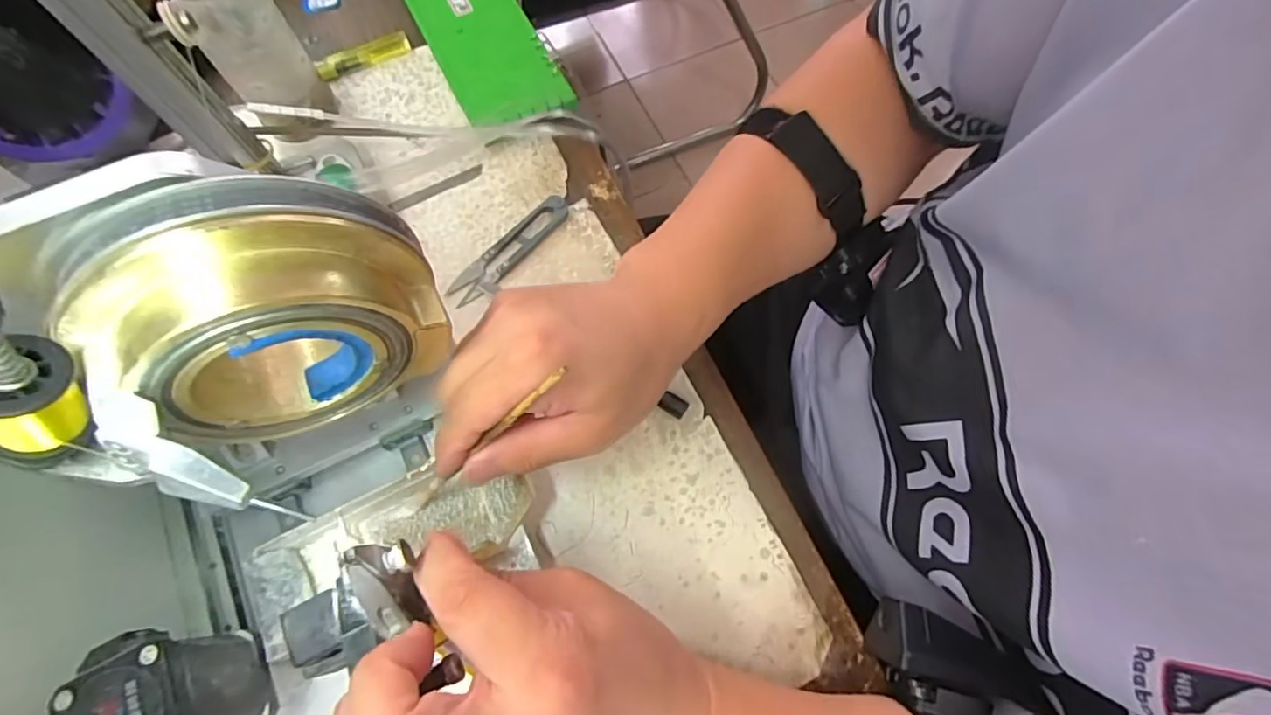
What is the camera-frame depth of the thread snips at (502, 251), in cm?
39.9
